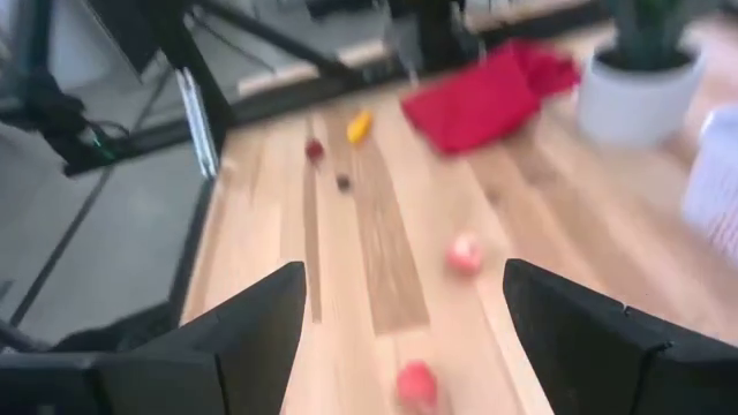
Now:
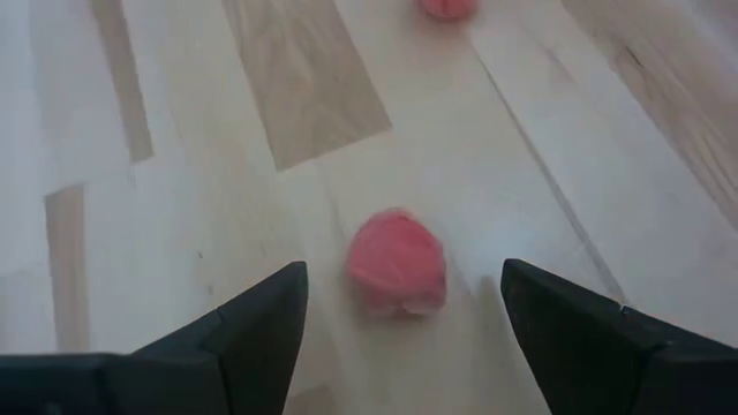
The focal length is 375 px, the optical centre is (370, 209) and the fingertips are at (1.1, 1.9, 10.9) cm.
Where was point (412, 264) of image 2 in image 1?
[421, 385]
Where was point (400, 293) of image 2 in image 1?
[417, 397]
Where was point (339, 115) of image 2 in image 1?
[406, 313]
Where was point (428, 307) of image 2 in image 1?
[429, 407]
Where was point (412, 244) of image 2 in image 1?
[423, 376]
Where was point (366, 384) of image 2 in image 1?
out of view
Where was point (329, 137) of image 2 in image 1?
[400, 323]
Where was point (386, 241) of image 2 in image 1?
[413, 373]
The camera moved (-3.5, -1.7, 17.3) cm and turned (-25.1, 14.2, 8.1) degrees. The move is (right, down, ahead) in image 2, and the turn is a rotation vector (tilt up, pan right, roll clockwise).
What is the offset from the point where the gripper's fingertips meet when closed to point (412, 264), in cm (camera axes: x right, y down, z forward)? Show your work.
Same point in image 1: (421, 385)
Lens distortion: small
Corrected for the turn = (421, 385) rotated by (25.1, -14.2, -8.1) degrees = (337, 207)
Disparity in x = 337 - 412 = -75 px
Pixels from centre = 337 - 370 = -33 px
Depth = (focal length × move right - pixels from centre × move ahead) / disparity = (375 × (-3.5) - (-33) × 17.3) / (-75) = (-1312.5 - (-570.9)) / (-75) = -741.6 / (-75) = 9.9 cm
Right of the camera = (x - centre x) × depth / focal length = (412 - 370) × 9.9 / 375 = 1.1 cm
Down from the camera = (y - centre y) × depth / focal length = (264 - 209) × 9.9 / 375 = 1.5 cm
Offset = (right, down, depth) - fingertips = (1.1, 1.5, 9.9) - (1.1, 1.9, 10.9) = (0.0, -0.4, -1.0) cm
Would closing now pinch that exact spot? yes
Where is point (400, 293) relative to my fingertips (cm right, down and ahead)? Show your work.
Same point in image 1: (417, 397)
Lens distortion: small
Corrected for the turn = (417, 397) rotated by (25.1, -14.2, -8.1) degrees = (335, 217)
Disparity in y = 217 - 293 = -76 px
Pixels from centre = 217 - 209 = 8 px
Depth = (focal length × move down - pixels from centre × move ahead) / disparity = (375 × (-1.7) - 8 × 17.3) / (-76) = (-637.5 - 138.4) / (-76) = -775.9 / (-76) = 10.2 cm
Right of the camera = (x - centre x) × depth / focal length = (400 - 370) × 10.2 / 375 = 0.8 cm
Down from the camera = (y - centre y) × depth / focal length = (293 - 209) × 10.2 / 375 = 2.3 cm
Offset = (right, down, depth) - fingertips = (0.8, 2.3, 10.2) - (1.1, 1.9, 10.9) = (-0.3, 0.4, -0.7) cm
Would closing now pinch that exact spot? yes
